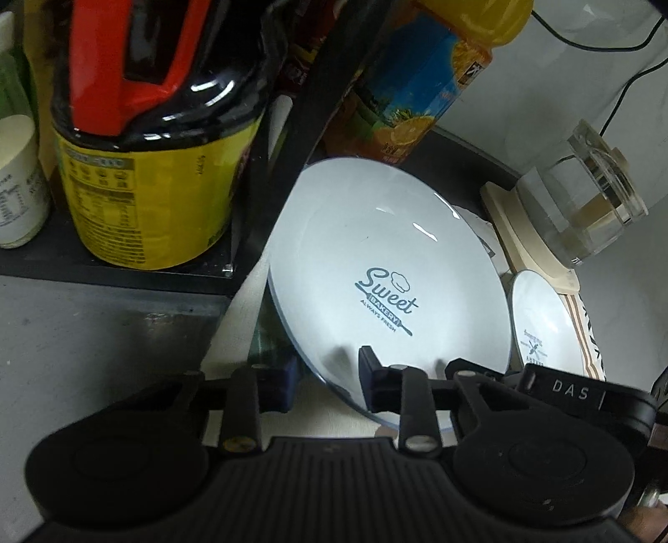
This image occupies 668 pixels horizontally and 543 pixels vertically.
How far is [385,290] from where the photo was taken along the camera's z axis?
22.6 cm

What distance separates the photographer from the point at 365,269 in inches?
8.88

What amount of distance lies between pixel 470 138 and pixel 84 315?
44.6 centimetres

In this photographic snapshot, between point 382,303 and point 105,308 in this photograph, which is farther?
point 382,303

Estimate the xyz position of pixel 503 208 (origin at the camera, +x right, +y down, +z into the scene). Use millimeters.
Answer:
(228, -93, 359)

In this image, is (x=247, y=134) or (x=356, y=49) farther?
(x=247, y=134)

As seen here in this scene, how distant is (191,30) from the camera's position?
66 millimetres

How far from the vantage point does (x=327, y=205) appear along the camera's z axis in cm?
21.3

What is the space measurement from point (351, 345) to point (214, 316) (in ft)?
0.28

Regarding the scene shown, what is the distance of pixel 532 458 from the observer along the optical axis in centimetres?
4.7

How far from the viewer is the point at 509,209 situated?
1.149 feet

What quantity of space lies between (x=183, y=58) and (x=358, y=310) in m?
0.17

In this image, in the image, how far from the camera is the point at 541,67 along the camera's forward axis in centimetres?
24.5

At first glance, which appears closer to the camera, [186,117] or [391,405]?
[186,117]

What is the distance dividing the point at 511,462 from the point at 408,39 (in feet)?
0.81

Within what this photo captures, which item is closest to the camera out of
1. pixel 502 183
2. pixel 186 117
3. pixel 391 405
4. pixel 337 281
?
pixel 186 117

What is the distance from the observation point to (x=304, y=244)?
0.656ft

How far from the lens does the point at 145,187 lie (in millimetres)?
92

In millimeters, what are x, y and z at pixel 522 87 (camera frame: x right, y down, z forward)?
(240, -238, 278)

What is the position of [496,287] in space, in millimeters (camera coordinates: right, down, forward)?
(142, 8, 240)

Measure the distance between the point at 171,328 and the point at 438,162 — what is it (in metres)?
0.33

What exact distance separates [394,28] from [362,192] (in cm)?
13.7

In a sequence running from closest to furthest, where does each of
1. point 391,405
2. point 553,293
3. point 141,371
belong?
point 391,405, point 141,371, point 553,293
